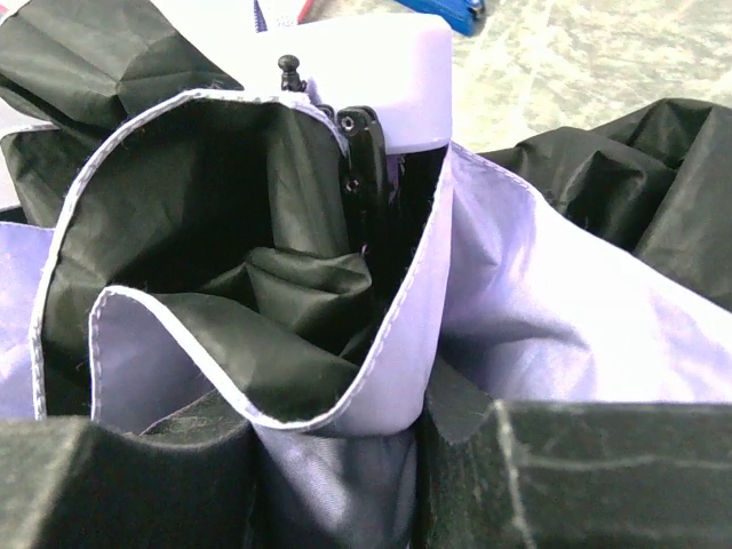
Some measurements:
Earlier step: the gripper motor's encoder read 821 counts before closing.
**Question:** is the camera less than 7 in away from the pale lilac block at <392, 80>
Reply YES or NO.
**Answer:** YES.

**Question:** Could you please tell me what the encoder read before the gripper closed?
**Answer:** 821 counts

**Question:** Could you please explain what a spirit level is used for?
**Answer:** A spirit level is used to check whether a surface is perfectly horizontal or vertical.

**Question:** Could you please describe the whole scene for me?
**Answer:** Dark gripper jaws at the bottom of the view are around a bunched fabric item that is lilac on one side and black on the other, with stitched edges. A smooth pale lilac piece and some small black jointed parts sit among the folds, so it looks like a folding umbrella. Behind it is a pale mottled surface, with part of a blue object at the top edge.

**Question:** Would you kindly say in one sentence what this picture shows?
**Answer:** It shows a close view of loosely folded lilac and black fabric, probably an umbrella, between dark gripper jaws.

